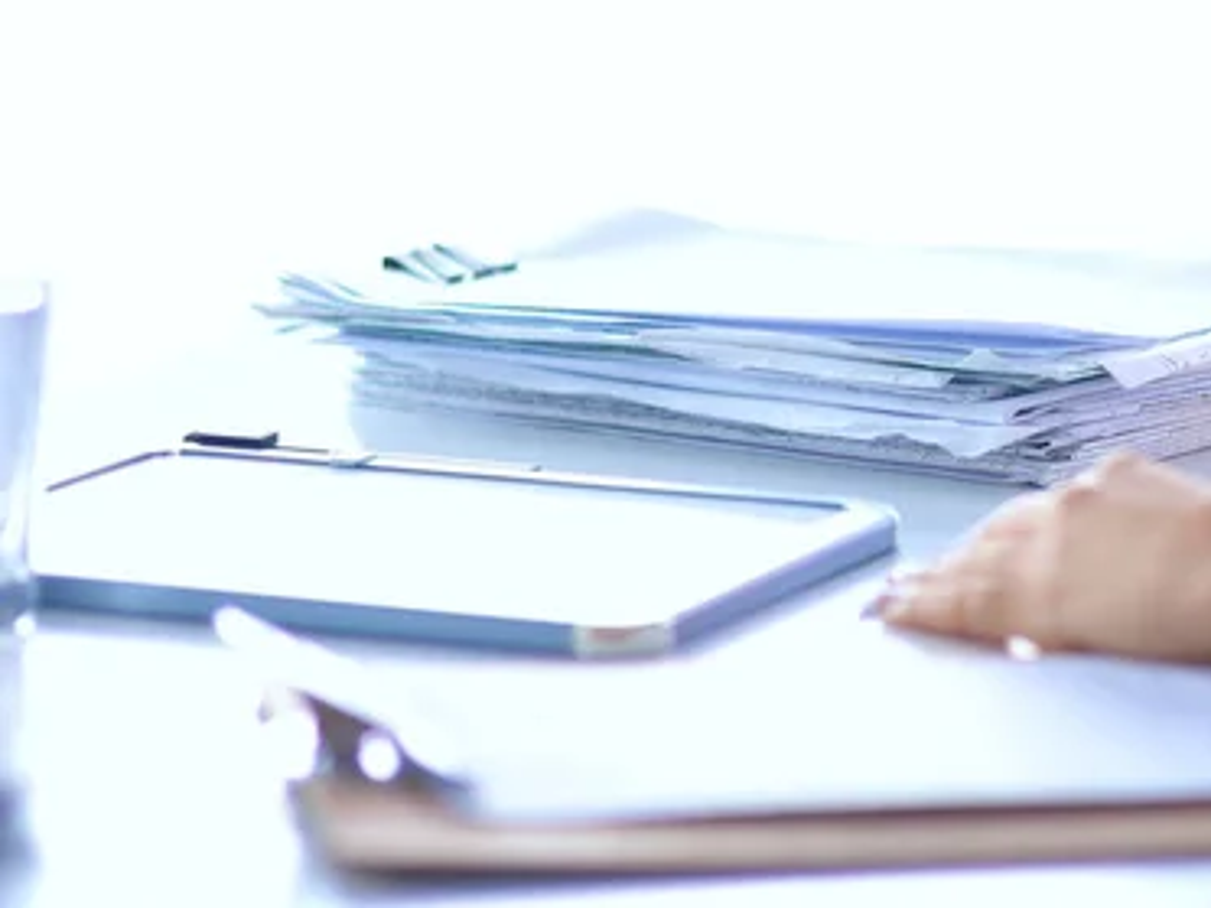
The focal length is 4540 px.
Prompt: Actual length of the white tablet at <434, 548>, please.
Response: 22.3 centimetres

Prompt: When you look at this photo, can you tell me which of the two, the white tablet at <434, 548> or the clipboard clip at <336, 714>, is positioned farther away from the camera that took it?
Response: the white tablet

